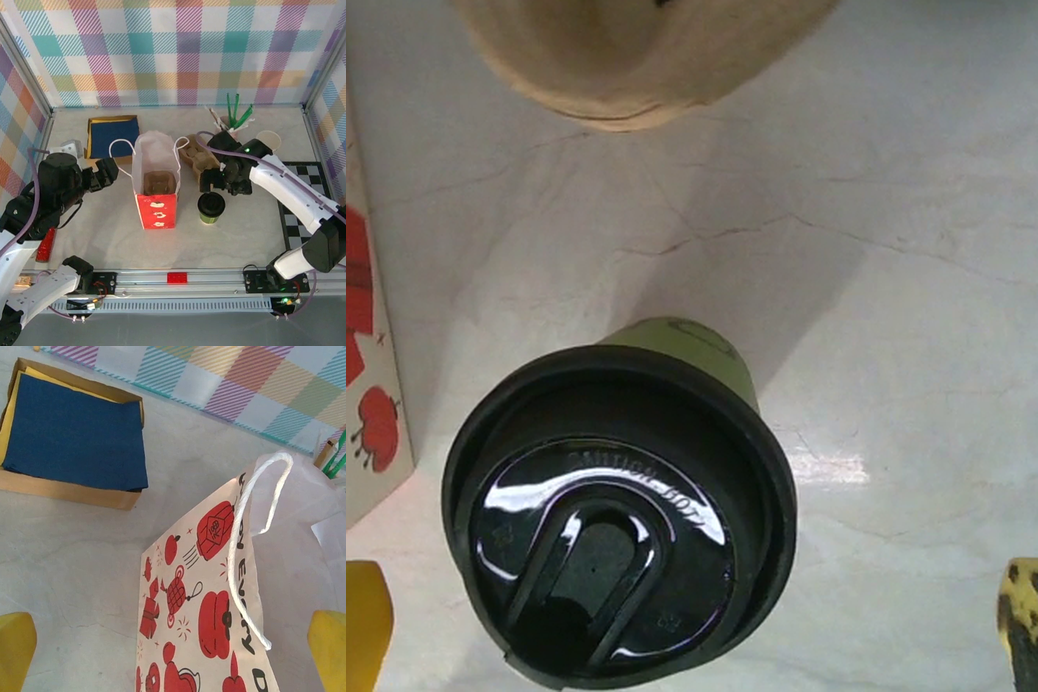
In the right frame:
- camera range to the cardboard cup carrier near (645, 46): 15.9 cm.
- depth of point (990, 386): 24.0 cm.
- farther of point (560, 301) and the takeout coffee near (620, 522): Point (560, 301).
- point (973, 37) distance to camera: 21.1 cm.
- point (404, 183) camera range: 24.6 cm.
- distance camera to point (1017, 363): 23.7 cm.
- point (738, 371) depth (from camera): 23.5 cm.
